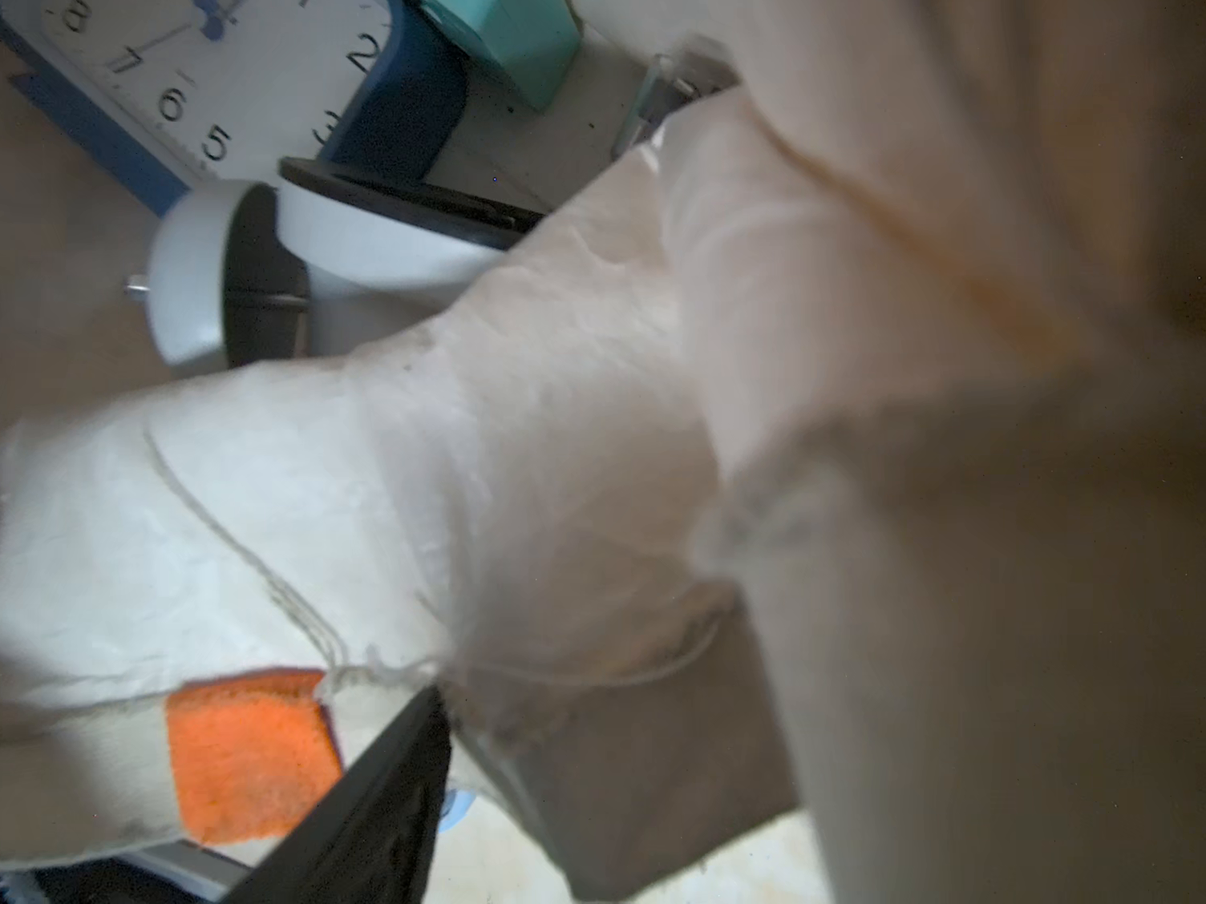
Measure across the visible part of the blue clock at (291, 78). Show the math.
Physical span ≈ 15.6 cm
Endpoints: (16, 78), (465, 78)
Apparent span = 465 − 16 = 449 px
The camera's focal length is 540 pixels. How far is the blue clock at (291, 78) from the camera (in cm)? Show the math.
Distance from the camera = focal length × physical span ÷ apparent span = 540 × 15.6 ÷ 449 = 18.8 cm
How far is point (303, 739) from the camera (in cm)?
10.3
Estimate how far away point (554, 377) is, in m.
0.082
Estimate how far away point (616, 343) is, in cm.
8.2
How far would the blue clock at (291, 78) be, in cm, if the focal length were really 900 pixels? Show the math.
Distance from the camera = focal length × physical span ÷ apparent span = 900 × 15.6 ÷ 449 = 31.3 cm
